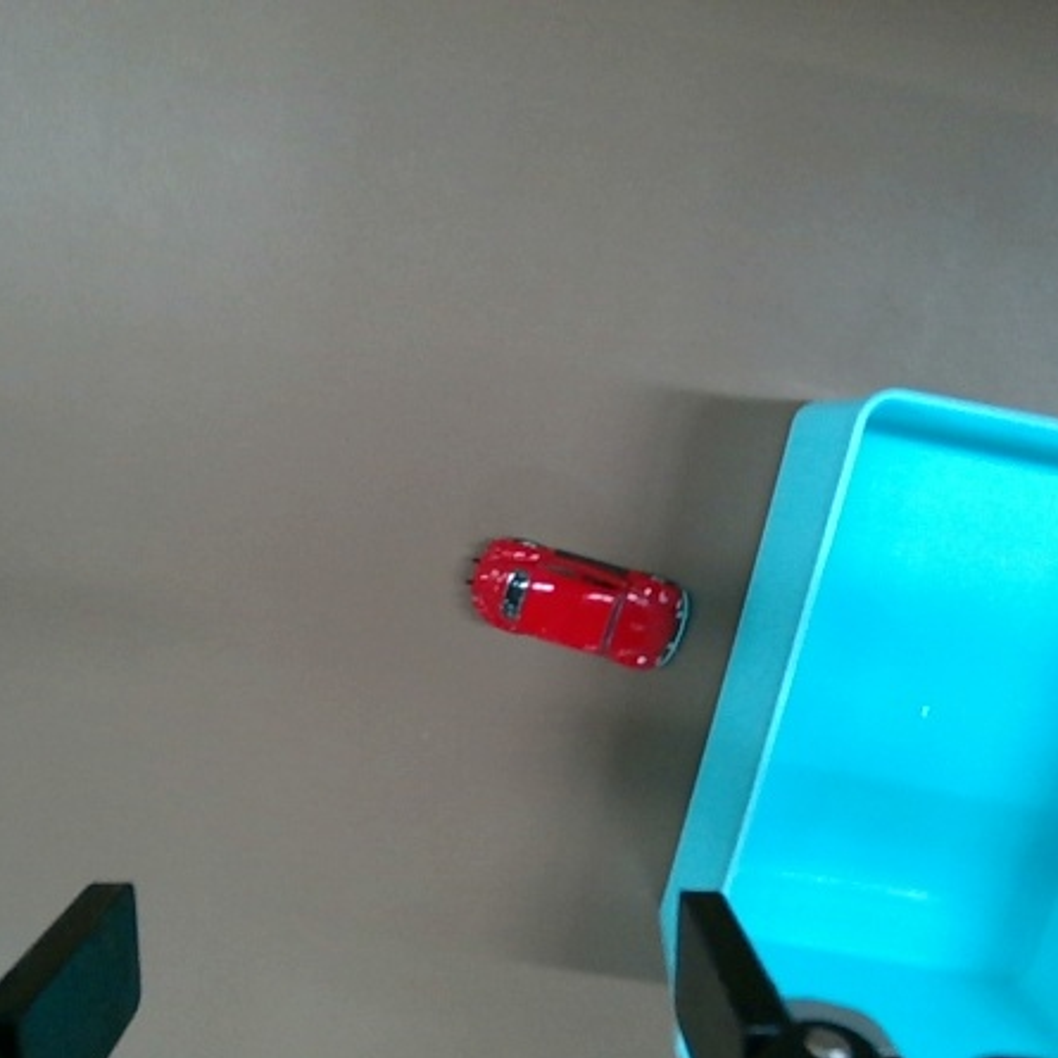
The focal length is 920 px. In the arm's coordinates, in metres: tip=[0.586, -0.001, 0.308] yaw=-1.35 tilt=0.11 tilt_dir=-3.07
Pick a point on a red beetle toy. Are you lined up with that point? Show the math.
Red beetle toy: pixel (609, 612)
Where the gripper would land: (457, 559)
Error right in the image ≈ 0.072 m
Error up in the image ≈ -0.019 m
Image right, in the arm's axes = (cos(yaw), sin(yaw)) = (cos(-1.35), sin(-1.35)) = (0.219, -0.976)
Image up, in the arm's axes = (-sin(yaw), cos(yaw)) = (0.976, 0.219)
Move = error right * image right + error up * image up = 0.072 * (0.219, -0.976) + (-0.019) * (0.976, 0.219) = (-0.003, -0.074) m
Goal = tip + move = (0.586, -0.001) + (-0.003, -0.074) = (0.583, -0.075) m
Distance to move = sqrt((-0.003)^2 + (-0.074)^2) = 0.074 m
Lined up (within 0.02 m)? 0.074 >= 0.02, so no
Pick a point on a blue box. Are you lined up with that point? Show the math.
Blue box: pixel (959, 814)
Where the gripper would land: (457, 559)
Error right in the image ≈ 0.267 m
Error up in the image ≈ -0.142 m
Image right, in the arm's axes = (cos(yaw), sin(yaw)) = (cos(-1.35), sin(-1.35)) = (0.219, -0.976)
Image up, in the arm's axes = (-sin(yaw), cos(yaw)) = (0.976, 0.219)
Move = error right * image right + error up * image up = 0.267 * (0.219, -0.976) + (-0.142) * (0.976, 0.219) = (-0.080, -0.292) m
Goal = tip + move = (0.586, -0.001) + (-0.080, -0.292) = (0.506, -0.293) m
Distance to move = sqrt((-0.080)^2 + (-0.292)^2) = 0.303 m
Lined up (within 0.02 m)? 0.303 >= 0.02, so no
